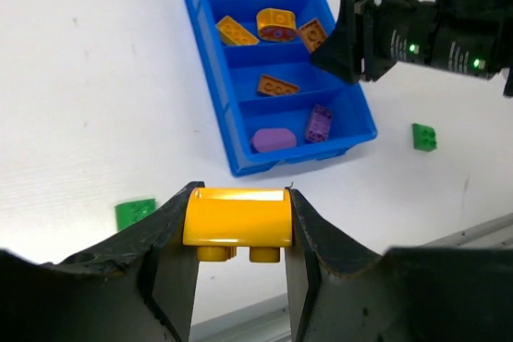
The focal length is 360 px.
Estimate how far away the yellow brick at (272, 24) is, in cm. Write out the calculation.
Real span ≈ 6.0 cm
Edges: (257, 24), (295, 24)
Apparent span = 295 - 257 = 38 px
Depth = focal length · real span / apparent span = 360 · 6.0 / 38 = 56.8 cm
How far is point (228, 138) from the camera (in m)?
0.492
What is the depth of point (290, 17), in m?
0.568
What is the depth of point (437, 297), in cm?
3.1
